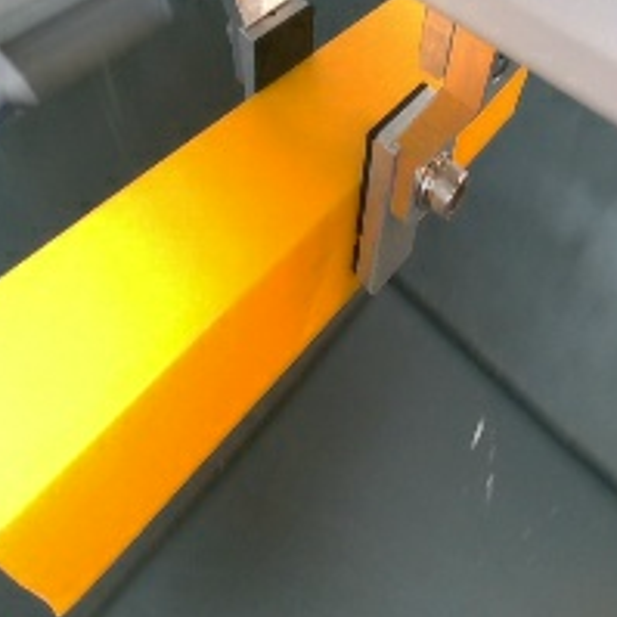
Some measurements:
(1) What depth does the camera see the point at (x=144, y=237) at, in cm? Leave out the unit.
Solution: 11.5
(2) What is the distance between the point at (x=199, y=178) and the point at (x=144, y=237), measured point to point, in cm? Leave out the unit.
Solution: 2.0
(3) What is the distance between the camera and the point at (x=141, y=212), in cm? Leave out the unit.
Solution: 11.9
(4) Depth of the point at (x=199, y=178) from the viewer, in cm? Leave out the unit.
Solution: 12.6
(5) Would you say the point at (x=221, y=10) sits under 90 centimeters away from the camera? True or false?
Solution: True
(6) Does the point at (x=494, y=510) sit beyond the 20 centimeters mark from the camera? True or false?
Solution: True
